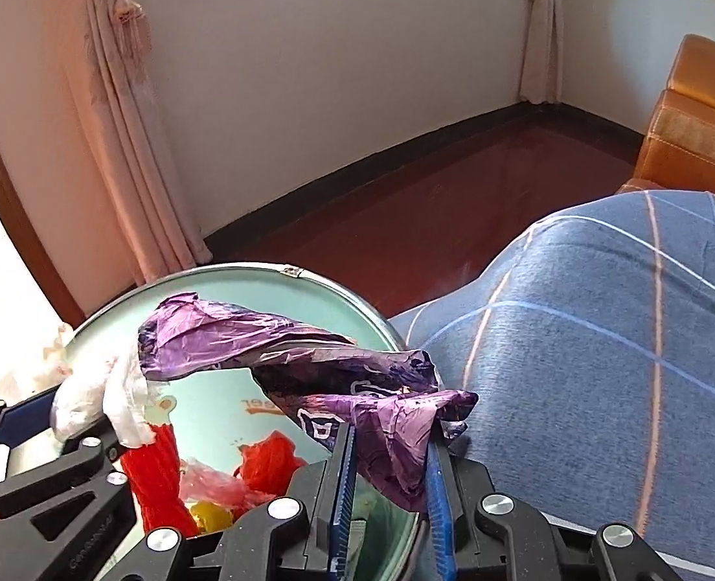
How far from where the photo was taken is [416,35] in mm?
1322

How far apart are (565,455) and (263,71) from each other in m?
1.18

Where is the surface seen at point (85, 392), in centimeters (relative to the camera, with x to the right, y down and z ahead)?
(-11.7, 4.0, 13.8)

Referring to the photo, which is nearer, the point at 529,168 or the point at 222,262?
the point at 222,262

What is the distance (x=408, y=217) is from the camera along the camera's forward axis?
1388mm

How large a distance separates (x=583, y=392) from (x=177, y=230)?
3.123ft

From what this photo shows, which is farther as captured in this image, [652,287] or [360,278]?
[360,278]

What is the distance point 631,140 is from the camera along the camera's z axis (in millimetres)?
1941

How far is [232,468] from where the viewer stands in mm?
333

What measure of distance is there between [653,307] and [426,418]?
15.4 cm

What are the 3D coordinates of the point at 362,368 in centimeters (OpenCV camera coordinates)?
(0.2, 2.7, 13.9)

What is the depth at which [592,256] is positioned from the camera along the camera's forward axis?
19.5 centimetres

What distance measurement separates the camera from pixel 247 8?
85.9 centimetres

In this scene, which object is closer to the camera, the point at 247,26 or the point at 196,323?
the point at 196,323

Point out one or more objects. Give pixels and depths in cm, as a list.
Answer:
- purple wrapper (285, 353): 13.8 cm

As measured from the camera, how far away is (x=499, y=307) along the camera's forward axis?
181mm

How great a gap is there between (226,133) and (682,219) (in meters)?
1.09

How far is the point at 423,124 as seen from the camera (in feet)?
5.32
